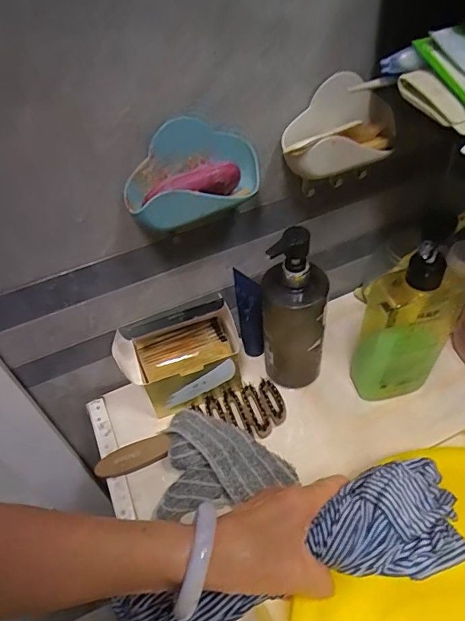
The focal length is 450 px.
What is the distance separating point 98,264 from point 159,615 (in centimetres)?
29.8

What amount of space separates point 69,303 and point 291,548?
30.2 cm

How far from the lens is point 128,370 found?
48.0cm

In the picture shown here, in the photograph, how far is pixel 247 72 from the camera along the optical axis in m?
0.371

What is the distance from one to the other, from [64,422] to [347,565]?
0.382 meters

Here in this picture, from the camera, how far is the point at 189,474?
1.506 ft

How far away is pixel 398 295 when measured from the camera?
0.444 metres

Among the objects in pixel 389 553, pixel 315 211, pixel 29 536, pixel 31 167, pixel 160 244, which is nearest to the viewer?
pixel 29 536

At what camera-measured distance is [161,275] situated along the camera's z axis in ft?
1.565

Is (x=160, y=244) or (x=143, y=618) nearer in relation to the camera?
(x=143, y=618)

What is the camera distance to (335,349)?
0.564 meters

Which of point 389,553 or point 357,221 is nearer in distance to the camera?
point 389,553

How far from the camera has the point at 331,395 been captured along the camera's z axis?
1.758 feet

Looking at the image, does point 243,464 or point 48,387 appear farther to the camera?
point 48,387

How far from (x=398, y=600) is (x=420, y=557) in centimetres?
14.5

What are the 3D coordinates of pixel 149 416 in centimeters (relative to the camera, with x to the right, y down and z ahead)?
(-9.7, 12.4, 53.1)

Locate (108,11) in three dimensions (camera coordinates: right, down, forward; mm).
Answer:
(-70, -169, 257)

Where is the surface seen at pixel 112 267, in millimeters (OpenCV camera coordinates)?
(-118, -42, 446)

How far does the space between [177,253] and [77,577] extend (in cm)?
29.4

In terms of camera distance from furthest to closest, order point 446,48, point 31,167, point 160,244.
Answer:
point 160,244, point 31,167, point 446,48

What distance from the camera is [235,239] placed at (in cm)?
48.7

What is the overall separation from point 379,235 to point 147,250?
302 millimetres

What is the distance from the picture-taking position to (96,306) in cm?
46.9
